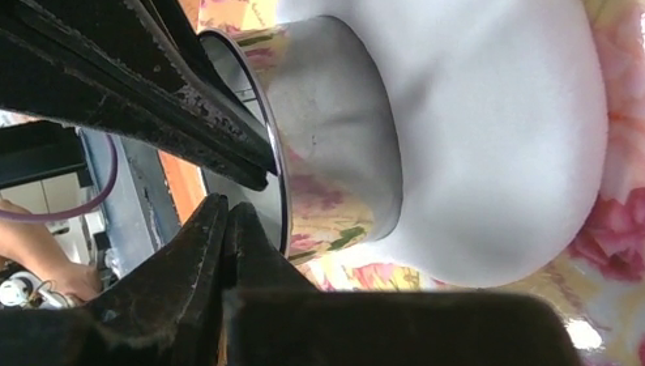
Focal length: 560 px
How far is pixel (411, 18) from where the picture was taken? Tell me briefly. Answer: In this image, the depth of pixel (411, 18) is roughly 110 millimetres.
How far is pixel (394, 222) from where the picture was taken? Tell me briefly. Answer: In this image, the depth of pixel (394, 222) is roughly 145 millimetres.
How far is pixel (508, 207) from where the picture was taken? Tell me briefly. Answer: In this image, the depth of pixel (508, 207) is roughly 107 millimetres.
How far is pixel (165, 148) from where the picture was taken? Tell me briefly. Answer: In this image, the depth of pixel (165, 148) is roughly 119 millimetres.
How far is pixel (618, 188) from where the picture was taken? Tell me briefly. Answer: In this image, the depth of pixel (618, 188) is roughly 95 millimetres.
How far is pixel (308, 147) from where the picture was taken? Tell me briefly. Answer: In this image, the depth of pixel (308, 147) is roughly 124 millimetres.
